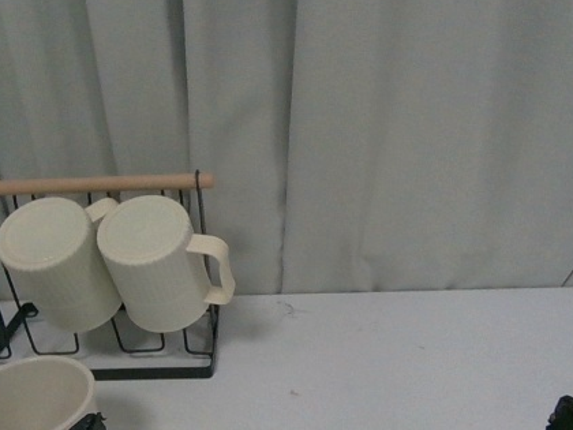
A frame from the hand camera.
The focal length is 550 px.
How wide does the cup located at (153, 250) measure? [inches] Answer in JSON. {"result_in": 3}
Along the viewing direction, how far away is the small white mug located at (19, 407)? [inches] Answer in JSON. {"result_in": 16}
distance the small white mug located at (19, 407) and the cup located at (153, 250)
[inches] Answer in JSON. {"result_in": 6}
